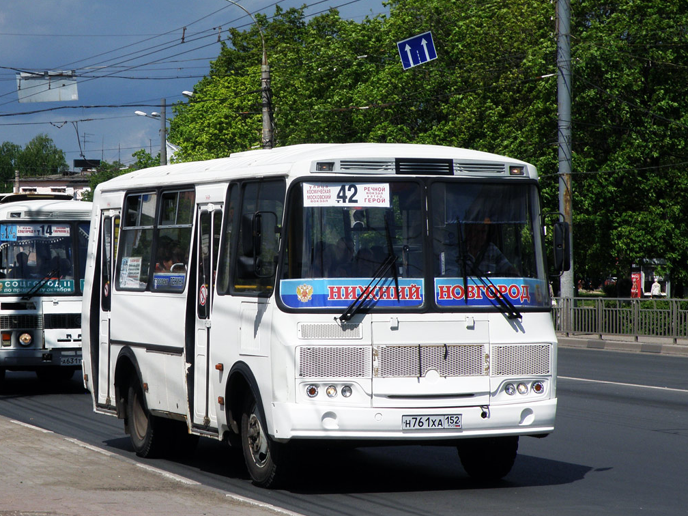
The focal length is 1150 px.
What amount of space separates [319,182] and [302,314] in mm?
1042

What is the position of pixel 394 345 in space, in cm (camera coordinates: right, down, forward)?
(39, 66, 875)

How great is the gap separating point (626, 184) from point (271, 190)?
97.8ft

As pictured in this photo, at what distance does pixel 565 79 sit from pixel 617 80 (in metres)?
5.49

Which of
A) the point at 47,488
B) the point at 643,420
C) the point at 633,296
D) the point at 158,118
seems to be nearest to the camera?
the point at 47,488

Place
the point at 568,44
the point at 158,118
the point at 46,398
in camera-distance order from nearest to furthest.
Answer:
the point at 46,398, the point at 568,44, the point at 158,118

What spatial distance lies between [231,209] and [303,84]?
1767 inches

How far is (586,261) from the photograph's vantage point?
129ft

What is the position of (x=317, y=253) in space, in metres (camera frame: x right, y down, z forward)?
(-0.21, -0.03, 8.78)

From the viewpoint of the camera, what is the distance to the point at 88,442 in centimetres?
1237

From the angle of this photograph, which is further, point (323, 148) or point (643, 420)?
point (643, 420)

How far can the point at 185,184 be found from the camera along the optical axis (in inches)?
420

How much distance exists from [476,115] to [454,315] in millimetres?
35740

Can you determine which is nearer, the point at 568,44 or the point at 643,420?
the point at 643,420

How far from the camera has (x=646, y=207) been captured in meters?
38.0

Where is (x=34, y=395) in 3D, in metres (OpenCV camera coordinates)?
(-4.84, 2.15, 18.05)

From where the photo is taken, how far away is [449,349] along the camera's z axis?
349 inches

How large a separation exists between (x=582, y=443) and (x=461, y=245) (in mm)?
3638

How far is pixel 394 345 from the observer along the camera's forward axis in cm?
875

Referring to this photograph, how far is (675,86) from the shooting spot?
37.3m

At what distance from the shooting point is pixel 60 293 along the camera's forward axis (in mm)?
17842

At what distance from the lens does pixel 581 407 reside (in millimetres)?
15034

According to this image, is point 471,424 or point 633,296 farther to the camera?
point 633,296
